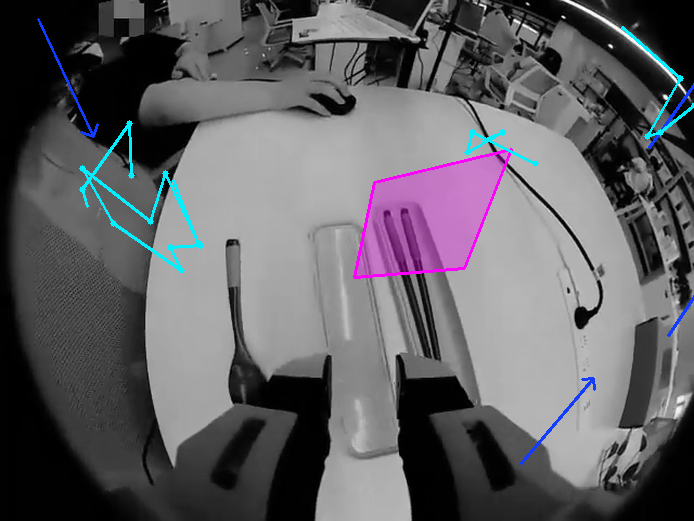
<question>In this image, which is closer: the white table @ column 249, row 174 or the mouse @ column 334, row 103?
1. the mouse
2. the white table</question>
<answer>2. the white table</answer>
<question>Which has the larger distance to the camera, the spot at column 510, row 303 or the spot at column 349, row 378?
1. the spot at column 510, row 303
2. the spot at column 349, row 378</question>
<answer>1. the spot at column 510, row 303</answer>
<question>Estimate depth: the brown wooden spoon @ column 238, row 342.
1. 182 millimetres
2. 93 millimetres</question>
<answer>1. 182 millimetres</answer>
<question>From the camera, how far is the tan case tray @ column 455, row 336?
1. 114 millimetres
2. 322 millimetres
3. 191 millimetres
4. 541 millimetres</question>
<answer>3. 191 millimetres</answer>
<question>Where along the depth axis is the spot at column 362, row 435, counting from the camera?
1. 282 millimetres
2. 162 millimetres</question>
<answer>2. 162 millimetres</answer>
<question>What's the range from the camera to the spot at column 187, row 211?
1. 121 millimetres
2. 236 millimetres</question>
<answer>2. 236 millimetres</answer>
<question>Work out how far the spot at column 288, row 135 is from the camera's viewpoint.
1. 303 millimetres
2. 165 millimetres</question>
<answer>1. 303 millimetres</answer>
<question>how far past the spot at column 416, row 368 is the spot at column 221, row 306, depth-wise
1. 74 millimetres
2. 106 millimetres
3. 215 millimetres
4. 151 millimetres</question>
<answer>2. 106 millimetres</answer>
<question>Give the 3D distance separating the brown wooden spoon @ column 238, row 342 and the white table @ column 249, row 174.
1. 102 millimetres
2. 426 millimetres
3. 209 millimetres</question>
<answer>3. 209 millimetres</answer>
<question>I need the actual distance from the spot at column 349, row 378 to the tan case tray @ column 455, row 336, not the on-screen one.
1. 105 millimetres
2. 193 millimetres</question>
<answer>1. 105 millimetres</answer>
